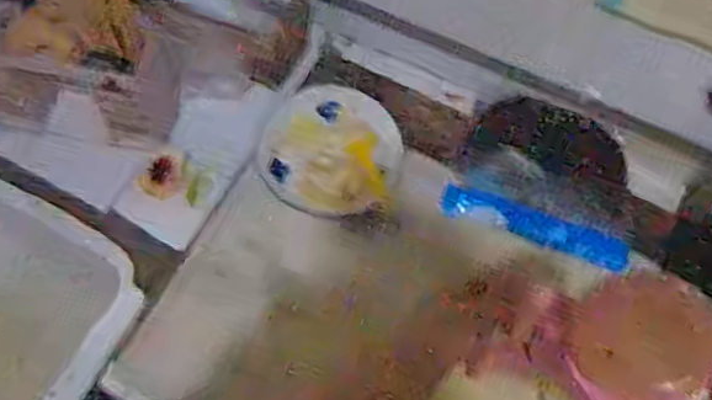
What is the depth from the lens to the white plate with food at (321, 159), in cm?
90.9
